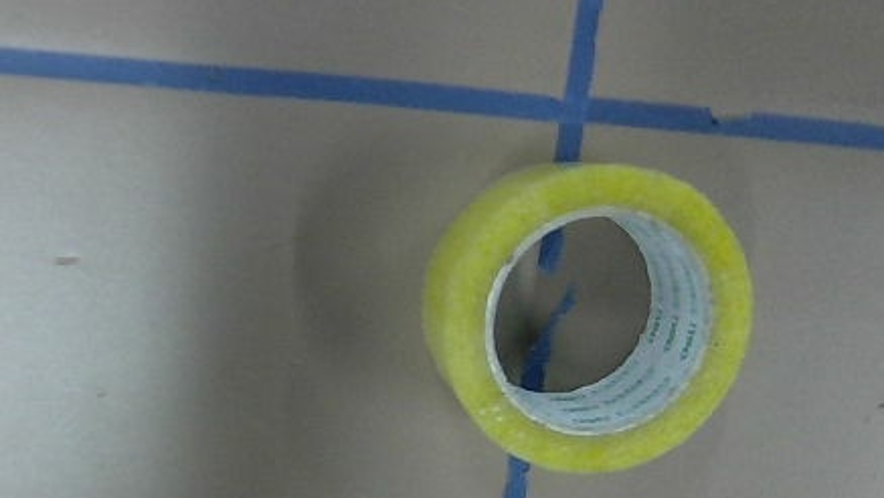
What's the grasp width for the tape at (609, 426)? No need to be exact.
12 centimetres.
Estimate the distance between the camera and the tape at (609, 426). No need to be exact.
37 centimetres.
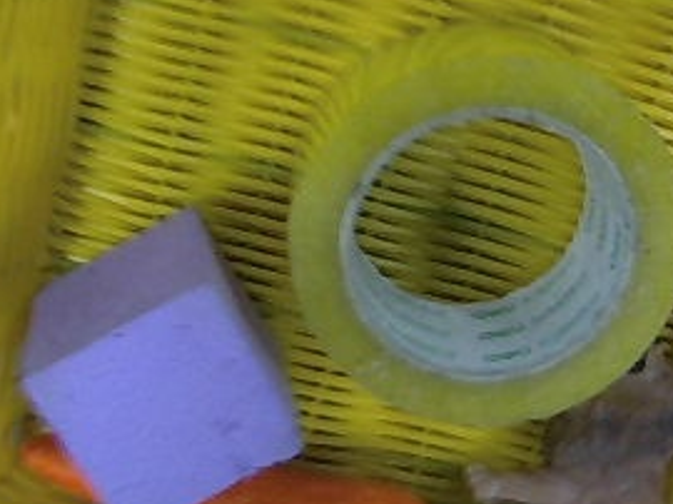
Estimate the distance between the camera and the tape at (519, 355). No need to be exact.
34 centimetres.
